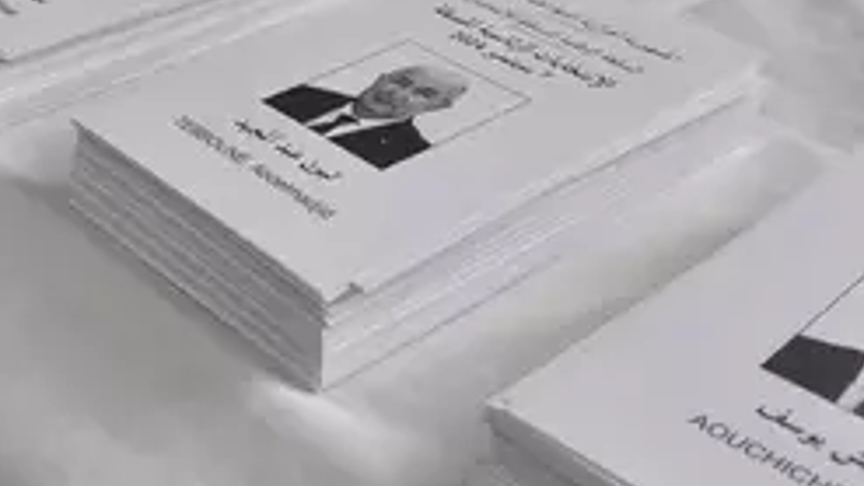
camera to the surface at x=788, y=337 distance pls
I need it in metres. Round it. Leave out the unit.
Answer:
0.65
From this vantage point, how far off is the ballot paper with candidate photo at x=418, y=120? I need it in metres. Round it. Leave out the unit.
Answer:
0.73
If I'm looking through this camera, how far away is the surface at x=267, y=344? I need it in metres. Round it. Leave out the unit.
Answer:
0.68
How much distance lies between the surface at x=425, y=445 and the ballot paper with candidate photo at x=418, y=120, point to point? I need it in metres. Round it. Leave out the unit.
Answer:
0.12
